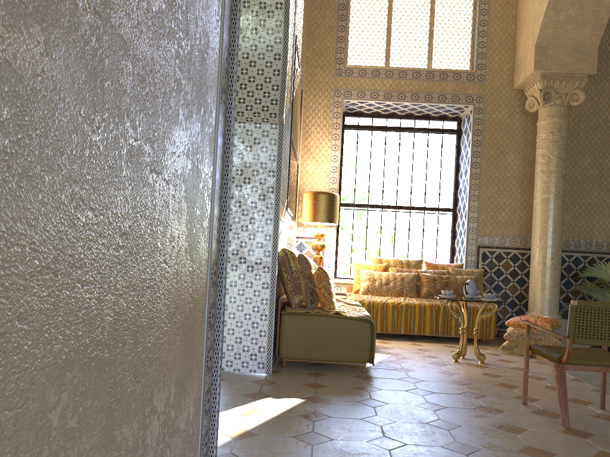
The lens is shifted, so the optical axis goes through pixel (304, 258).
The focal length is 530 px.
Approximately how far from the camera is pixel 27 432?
110cm

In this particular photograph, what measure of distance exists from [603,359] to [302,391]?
304 cm

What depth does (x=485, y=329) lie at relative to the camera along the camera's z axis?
1007cm

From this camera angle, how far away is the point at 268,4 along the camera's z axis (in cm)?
640

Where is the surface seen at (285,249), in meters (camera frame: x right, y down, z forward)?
(-0.27, -0.11, 7.10)

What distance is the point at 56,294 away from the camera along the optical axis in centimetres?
119

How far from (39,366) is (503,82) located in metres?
12.0

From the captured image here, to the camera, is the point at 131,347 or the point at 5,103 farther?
the point at 131,347

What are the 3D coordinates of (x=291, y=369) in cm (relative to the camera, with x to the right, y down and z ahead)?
(-18, 146, 693)

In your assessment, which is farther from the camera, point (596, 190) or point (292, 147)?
point (596, 190)

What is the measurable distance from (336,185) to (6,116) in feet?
35.0

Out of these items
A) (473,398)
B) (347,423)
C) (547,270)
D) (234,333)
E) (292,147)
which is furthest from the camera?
(547,270)

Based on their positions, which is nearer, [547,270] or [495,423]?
[495,423]

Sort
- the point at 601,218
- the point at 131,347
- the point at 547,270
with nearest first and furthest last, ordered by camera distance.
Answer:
1. the point at 131,347
2. the point at 547,270
3. the point at 601,218

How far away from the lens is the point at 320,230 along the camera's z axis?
10637mm

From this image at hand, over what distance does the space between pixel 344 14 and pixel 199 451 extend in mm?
10876

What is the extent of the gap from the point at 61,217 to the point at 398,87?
440 inches

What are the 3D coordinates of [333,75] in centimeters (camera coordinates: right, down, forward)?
(62, -398, 1150)

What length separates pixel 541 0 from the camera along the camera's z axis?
10.0 metres

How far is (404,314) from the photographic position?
10102 millimetres

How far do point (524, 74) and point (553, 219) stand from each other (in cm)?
304

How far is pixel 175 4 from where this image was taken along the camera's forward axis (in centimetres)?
196

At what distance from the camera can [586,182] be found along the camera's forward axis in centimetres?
1132
